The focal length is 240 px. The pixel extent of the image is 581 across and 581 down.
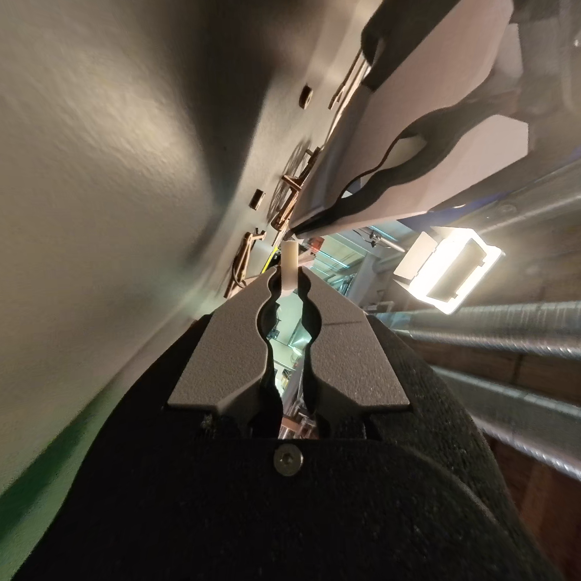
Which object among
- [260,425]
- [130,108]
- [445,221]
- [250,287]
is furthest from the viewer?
[445,221]

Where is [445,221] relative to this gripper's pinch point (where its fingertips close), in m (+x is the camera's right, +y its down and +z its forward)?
(1.366, -0.598, 1.994)

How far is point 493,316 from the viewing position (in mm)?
2351

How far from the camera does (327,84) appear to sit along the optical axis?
6.75 inches

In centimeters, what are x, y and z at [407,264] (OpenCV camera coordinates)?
(43.4, -9.5, 90.2)

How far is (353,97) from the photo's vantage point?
0.301ft

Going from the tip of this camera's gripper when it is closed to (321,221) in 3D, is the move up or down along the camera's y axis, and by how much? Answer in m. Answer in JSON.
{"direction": "up", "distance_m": 0.021}

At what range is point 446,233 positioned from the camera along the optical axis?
77.9 cm

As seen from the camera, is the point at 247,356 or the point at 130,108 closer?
the point at 130,108

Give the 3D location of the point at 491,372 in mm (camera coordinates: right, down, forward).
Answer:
(2340, 954, 2842)

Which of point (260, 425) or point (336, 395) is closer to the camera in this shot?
point (336, 395)

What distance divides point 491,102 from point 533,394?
105.33 inches

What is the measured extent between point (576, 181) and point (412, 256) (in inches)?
106.45

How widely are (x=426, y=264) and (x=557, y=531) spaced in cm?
237.6

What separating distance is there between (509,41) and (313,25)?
0.231ft

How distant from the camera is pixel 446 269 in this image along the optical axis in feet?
2.062

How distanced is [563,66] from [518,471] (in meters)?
3.255

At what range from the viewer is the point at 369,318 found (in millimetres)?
95

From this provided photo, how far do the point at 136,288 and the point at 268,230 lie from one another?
0.215 metres

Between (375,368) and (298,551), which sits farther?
(375,368)

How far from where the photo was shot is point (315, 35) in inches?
3.71

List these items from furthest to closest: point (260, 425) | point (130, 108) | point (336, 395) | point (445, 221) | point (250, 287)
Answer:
point (445, 221) > point (260, 425) > point (250, 287) > point (336, 395) > point (130, 108)

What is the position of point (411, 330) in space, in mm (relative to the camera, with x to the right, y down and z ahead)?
(1691, 562, 3393)

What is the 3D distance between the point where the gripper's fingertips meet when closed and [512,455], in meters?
3.272

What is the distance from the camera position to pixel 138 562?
0.038m

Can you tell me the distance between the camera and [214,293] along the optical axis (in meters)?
0.160

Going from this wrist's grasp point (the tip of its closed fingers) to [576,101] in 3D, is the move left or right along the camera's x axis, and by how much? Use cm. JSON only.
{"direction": "right", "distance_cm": 10.2}
